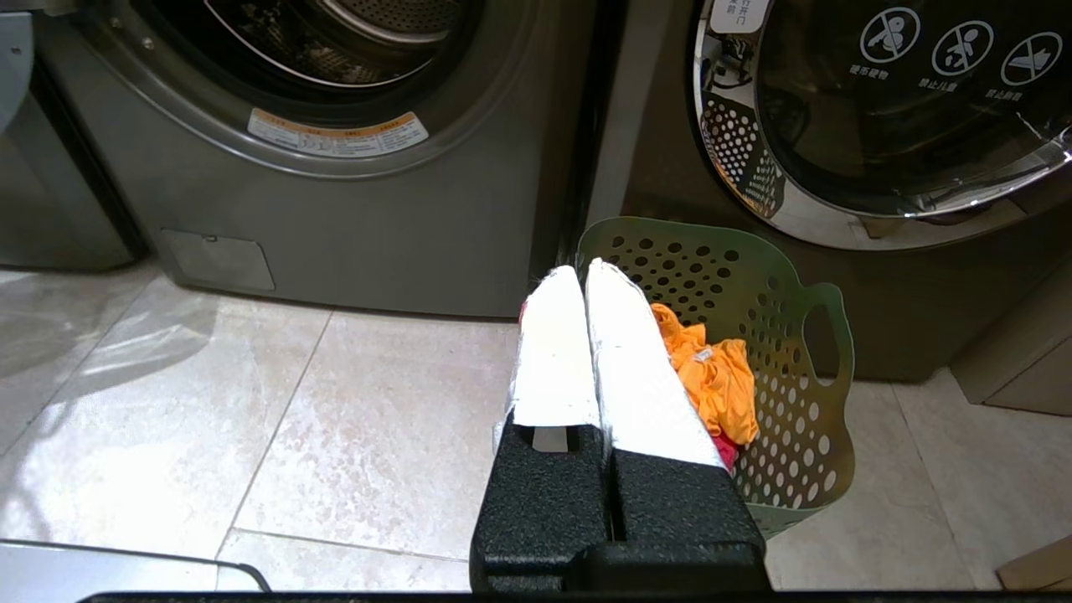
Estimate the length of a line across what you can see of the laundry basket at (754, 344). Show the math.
Physical size: about 37.2 cm
Edges: (669, 222), (850, 482)
Size in the image = sqrt((850 - 669)^2 + (482 - 222)^2) = 317 px
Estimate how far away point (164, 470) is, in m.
0.743
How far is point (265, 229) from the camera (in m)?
0.828
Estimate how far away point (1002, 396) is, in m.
0.925
